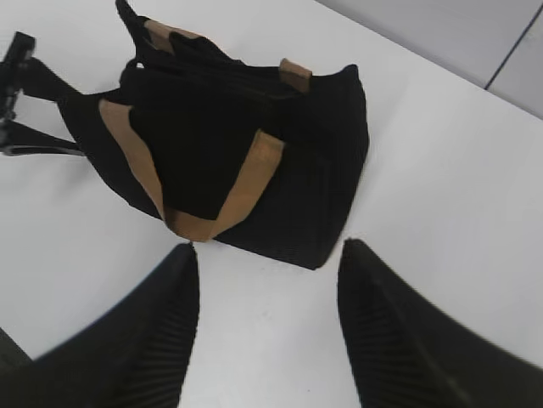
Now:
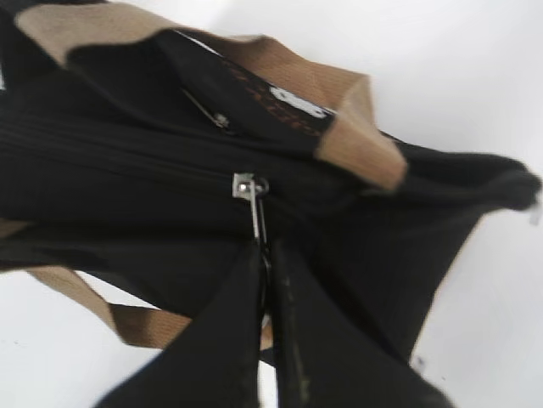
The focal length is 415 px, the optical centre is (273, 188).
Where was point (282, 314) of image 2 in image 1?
on the gripper
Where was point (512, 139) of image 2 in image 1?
[375, 124]
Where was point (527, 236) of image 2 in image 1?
[386, 173]
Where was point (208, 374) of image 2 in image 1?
on the gripper
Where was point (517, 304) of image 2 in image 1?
[383, 210]
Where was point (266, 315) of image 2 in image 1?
on the gripper
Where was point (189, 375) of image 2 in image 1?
on the gripper
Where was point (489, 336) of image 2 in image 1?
[368, 228]
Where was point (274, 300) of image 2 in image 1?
on the gripper
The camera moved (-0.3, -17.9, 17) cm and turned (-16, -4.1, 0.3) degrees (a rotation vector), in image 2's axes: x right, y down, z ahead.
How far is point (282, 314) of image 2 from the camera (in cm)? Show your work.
In image 1: it moves with the camera, so can't triangulate
Depth ≈ 8.8 cm
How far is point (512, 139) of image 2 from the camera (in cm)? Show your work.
In image 1: (375, 124)
Lens distortion: small
Corrected for the turn = (375, 124) rotated by (16, 4.1, -0.3) degrees = (417, -7)
Shift in y = -7 - 139 = -146 px
Pixels from centre = -7 - 188 = -195 px
Depth = (focal length × move down - pixels from centre × move ahead) / shift = (415 × (-17.9) - (-195) × 17) / (-146) = (-7428.5 - (-3315)) / (-146) = -4113.5 / (-146) = 28.2 cm
